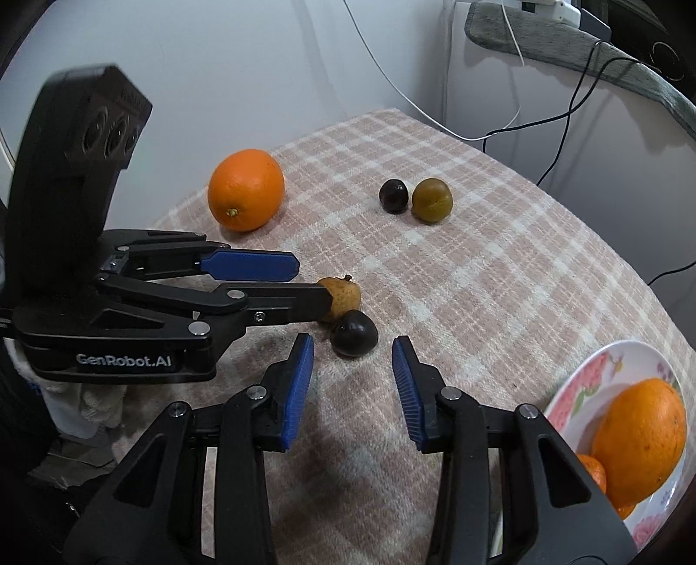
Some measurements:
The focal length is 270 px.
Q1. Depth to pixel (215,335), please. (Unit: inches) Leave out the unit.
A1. 3.1

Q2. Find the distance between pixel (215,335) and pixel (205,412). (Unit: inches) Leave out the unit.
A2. 1.0

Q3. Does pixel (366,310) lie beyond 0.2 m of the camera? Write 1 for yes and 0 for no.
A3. 0

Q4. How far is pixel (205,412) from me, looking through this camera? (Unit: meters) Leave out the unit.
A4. 0.067

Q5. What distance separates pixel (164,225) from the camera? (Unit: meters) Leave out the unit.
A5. 0.240

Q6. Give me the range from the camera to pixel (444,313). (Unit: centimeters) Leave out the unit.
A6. 15.7

